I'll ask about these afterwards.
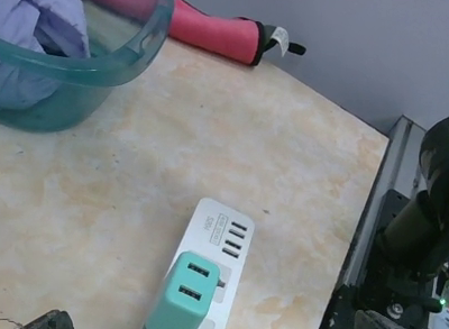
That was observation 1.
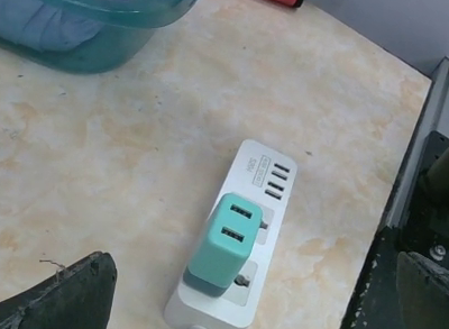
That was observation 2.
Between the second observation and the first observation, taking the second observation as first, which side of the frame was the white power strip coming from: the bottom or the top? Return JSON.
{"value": "the top"}
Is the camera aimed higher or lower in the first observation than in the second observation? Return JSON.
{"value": "higher"}
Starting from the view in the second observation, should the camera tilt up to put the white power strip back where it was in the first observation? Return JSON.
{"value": "yes"}
